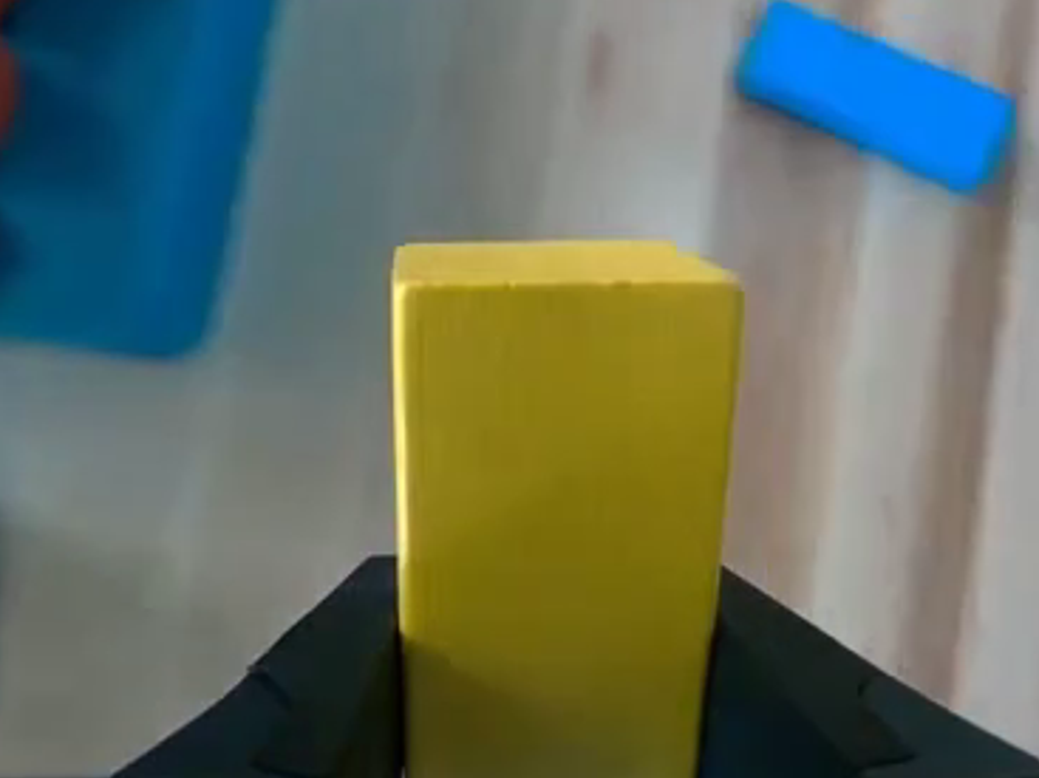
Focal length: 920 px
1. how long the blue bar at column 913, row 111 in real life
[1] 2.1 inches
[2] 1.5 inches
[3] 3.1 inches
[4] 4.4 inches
3
